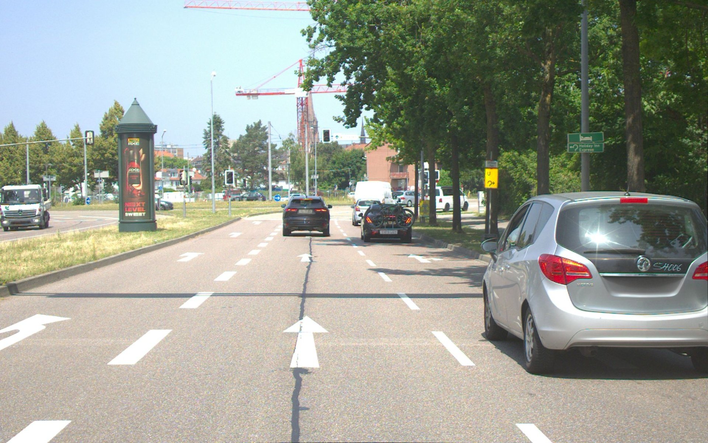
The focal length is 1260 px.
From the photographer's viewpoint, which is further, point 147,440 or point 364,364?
point 364,364

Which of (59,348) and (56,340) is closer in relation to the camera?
(59,348)

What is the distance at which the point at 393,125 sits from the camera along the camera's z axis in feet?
240

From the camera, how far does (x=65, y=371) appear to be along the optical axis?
36.2 ft

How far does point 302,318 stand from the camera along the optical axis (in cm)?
1607

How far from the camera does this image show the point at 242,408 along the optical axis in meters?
9.03

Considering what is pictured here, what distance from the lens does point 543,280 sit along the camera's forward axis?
10860 millimetres

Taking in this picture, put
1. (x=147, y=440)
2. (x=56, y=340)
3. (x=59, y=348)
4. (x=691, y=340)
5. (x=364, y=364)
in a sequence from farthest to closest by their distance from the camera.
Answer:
(x=56, y=340), (x=59, y=348), (x=364, y=364), (x=691, y=340), (x=147, y=440)

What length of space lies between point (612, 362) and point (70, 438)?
4400mm

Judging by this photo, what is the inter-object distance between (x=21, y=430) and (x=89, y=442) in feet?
2.20

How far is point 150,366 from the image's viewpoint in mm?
11416

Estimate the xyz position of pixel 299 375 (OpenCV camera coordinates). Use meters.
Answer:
(-0.44, 1.35, 10.80)

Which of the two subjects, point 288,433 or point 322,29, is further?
point 322,29

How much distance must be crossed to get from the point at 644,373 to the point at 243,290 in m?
11.0

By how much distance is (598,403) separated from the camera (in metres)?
9.56

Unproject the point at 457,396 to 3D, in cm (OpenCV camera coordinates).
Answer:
(81, 137, 971)

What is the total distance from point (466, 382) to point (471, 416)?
5.00 ft

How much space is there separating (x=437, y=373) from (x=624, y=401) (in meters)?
1.92

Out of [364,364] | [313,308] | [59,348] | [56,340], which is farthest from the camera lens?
[313,308]

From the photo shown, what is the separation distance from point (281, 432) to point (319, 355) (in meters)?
3.98

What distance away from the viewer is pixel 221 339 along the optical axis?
1361 centimetres

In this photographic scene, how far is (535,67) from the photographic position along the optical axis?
113 feet

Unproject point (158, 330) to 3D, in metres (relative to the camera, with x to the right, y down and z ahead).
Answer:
(-2.19, 1.28, 14.32)
